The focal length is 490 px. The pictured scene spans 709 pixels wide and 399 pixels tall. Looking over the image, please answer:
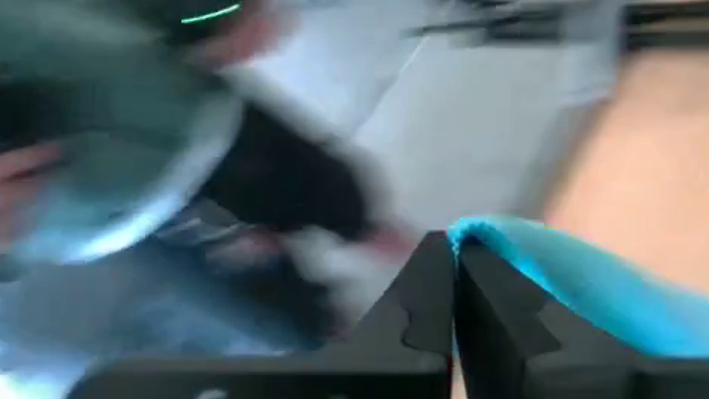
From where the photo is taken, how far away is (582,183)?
60.0cm

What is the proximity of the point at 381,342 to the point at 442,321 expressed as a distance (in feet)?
0.034

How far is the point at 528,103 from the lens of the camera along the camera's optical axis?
5.639ft

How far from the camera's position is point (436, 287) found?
0.082m

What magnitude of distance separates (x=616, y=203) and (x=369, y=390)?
60.8 cm

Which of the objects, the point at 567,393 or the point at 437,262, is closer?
the point at 567,393

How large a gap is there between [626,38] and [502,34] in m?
0.220

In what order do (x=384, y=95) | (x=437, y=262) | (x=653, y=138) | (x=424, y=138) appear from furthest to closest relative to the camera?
(x=384, y=95) > (x=424, y=138) > (x=653, y=138) > (x=437, y=262)

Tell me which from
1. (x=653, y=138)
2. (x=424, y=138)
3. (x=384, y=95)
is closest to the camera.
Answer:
(x=653, y=138)

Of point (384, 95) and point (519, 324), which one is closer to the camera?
point (519, 324)

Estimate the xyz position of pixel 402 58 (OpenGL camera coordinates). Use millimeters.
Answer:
(245, 702, -2418)

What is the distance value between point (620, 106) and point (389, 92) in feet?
5.724

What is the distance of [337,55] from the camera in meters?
2.845

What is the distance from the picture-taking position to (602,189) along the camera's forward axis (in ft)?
1.903

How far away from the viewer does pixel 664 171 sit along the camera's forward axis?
1.780ft

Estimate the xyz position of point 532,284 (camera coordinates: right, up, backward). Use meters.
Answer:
(0.030, -0.014, -0.081)

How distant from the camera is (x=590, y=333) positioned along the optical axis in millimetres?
65

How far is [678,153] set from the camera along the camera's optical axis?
54.4cm

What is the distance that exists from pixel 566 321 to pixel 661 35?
715 millimetres

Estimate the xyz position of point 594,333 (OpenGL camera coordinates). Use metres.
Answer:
(0.033, -0.018, -0.065)

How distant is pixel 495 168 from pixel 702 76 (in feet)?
3.547

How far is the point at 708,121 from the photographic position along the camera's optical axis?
1.774 ft

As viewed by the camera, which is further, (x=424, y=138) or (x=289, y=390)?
(x=424, y=138)
